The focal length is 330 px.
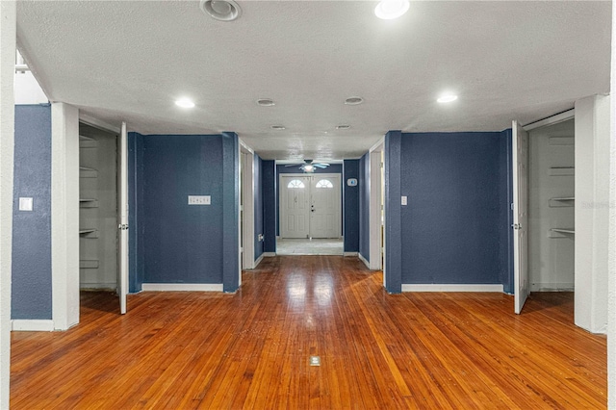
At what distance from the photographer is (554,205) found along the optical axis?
4762 millimetres

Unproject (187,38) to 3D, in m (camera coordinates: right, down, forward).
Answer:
(-0.72, -1.00, 1.99)

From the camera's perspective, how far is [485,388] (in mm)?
2238

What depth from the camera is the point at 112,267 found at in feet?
16.3

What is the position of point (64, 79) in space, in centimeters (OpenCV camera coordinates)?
(-196, -101, 268)

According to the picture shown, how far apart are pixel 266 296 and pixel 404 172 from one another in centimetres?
268

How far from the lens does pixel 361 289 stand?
194 inches

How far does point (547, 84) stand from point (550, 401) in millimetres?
2434

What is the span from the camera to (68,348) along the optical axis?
2910mm

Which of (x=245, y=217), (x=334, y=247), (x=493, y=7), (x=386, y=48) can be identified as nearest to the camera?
(x=493, y=7)

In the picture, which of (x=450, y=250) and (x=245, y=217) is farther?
(x=245, y=217)

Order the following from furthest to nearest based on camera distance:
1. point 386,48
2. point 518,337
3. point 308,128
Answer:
point 308,128 → point 518,337 → point 386,48

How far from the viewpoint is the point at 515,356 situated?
8.88 ft

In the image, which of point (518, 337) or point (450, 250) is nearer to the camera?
point (518, 337)

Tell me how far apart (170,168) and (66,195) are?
67.5 inches

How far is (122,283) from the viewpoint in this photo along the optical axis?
3.70m

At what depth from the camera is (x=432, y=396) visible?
2.15 m

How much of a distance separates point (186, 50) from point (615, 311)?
7.89 ft

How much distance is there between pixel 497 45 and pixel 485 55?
0.14 m

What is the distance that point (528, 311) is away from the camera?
12.8 ft

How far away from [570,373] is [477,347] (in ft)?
2.08

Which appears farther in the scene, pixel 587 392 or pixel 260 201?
pixel 260 201

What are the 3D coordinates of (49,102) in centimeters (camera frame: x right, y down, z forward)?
(-258, -102, 331)
